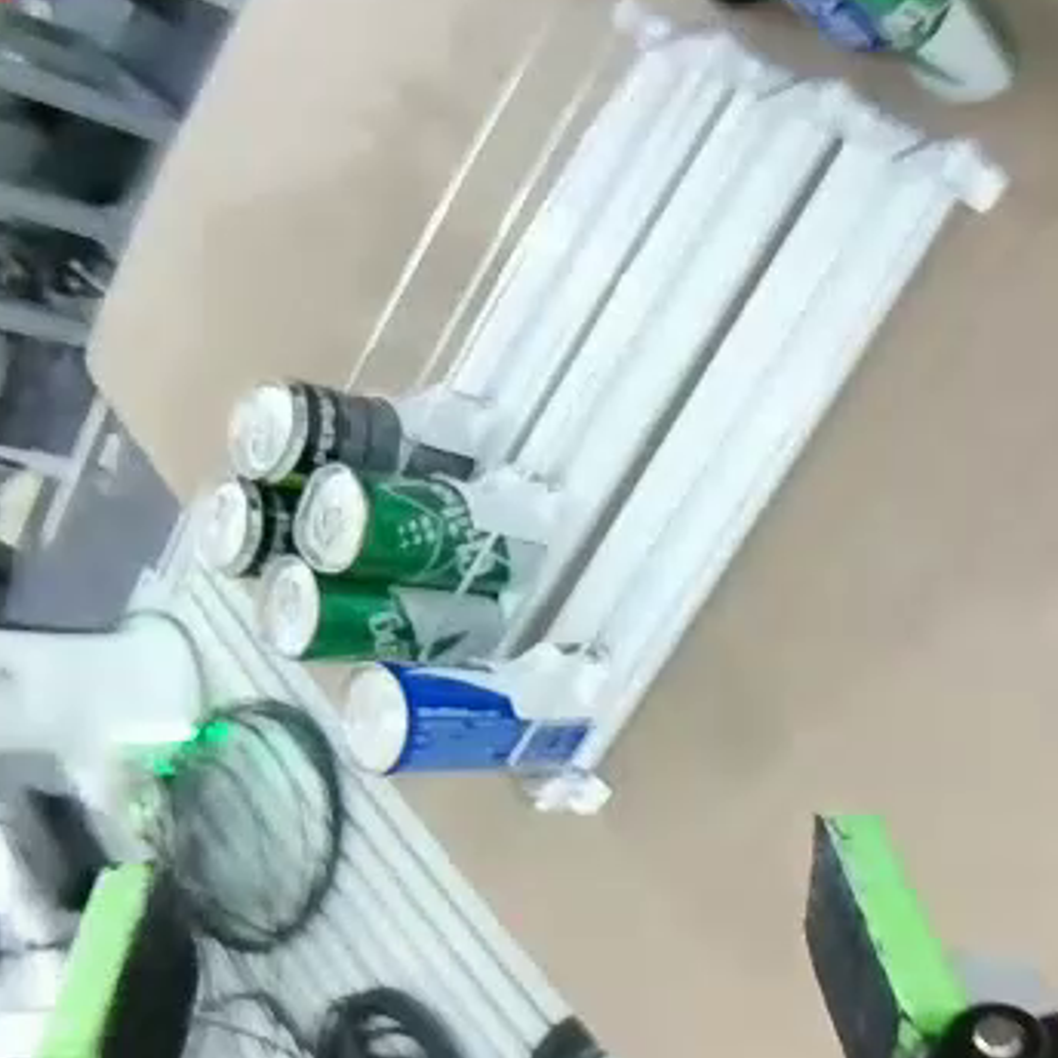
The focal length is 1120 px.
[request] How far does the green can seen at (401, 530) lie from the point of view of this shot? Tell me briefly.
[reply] 20.5 inches or so.
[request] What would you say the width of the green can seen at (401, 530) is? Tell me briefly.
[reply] About 1.9 inches, judging by the image.
